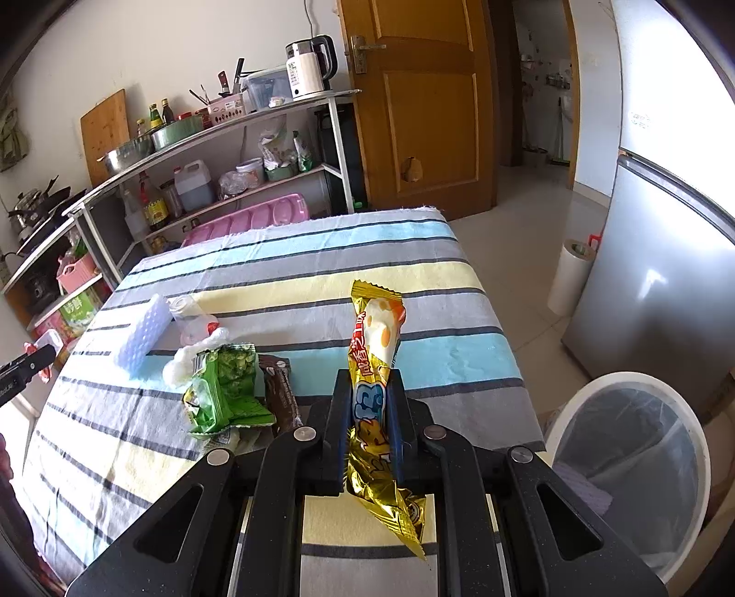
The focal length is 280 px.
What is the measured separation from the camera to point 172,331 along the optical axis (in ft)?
0.874

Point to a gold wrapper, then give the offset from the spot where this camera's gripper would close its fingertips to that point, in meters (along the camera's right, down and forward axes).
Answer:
(375,367), offset (0.003, -0.013, -0.018)

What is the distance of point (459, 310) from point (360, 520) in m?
0.181

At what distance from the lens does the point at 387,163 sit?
1128 millimetres

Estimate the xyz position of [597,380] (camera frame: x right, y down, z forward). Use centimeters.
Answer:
(22.2, 6.8, 19.6)

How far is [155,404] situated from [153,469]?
0.065m

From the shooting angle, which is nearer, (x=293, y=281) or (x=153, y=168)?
(x=293, y=281)

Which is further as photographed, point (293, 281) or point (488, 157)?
point (488, 157)

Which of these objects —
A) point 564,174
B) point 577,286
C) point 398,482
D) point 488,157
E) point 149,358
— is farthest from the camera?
point 564,174

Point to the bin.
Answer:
[630, 464]

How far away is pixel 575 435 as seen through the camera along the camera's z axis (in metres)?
0.239

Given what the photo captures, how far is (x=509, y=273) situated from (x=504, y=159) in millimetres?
1958

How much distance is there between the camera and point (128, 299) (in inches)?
13.60

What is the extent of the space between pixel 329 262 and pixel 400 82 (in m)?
1.083

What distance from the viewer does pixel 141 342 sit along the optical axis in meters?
0.231

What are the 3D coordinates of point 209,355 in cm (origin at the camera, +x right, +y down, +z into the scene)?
(-10.9, 3.3, 17.5)

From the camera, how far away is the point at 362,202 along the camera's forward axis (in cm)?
122.2

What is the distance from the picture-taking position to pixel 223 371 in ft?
0.567

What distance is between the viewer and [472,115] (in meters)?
1.097
